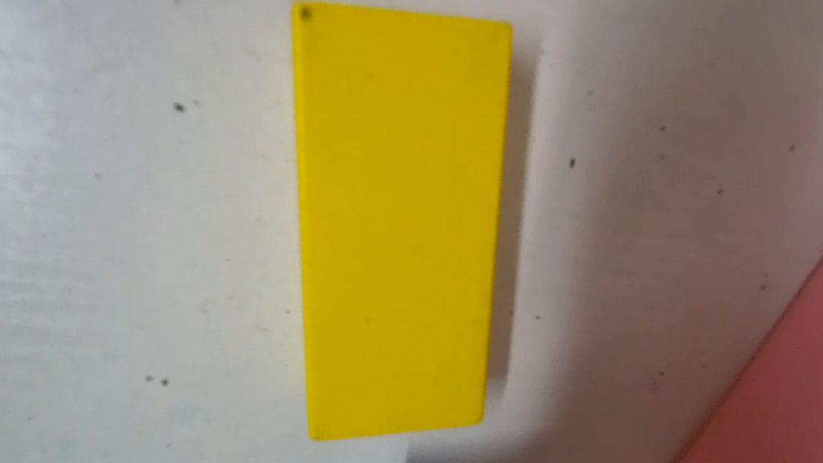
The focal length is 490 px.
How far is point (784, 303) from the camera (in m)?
0.12
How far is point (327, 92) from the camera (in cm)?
6.7
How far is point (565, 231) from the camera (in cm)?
10.0
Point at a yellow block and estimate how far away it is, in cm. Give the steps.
Position in the image: (400, 78)
Opposite edges: (401, 12), (416, 430)
Size in the image = √((416 - 401)² + (430 - 12)²) = 418 px
Actual size ≈ 6.2 cm
Depth = focal length · actual size / size in the image = 490 · 6.2 / 418 = 7.3 cm
